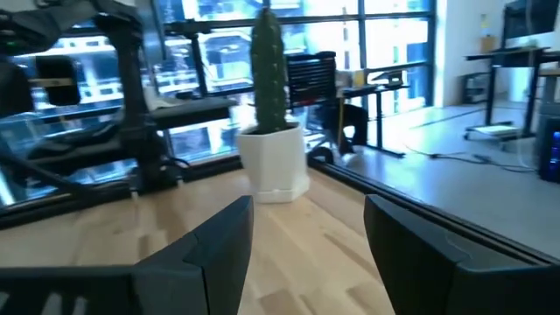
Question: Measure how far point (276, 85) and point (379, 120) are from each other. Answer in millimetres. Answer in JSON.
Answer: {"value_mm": 3316}

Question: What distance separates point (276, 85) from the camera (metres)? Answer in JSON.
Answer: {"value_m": 0.542}

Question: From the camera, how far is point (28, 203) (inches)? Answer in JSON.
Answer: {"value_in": 25.0}

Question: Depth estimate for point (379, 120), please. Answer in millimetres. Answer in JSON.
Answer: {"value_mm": 3600}

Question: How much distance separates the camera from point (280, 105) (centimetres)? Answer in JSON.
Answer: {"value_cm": 55.8}

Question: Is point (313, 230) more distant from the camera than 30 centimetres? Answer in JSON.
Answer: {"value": true}

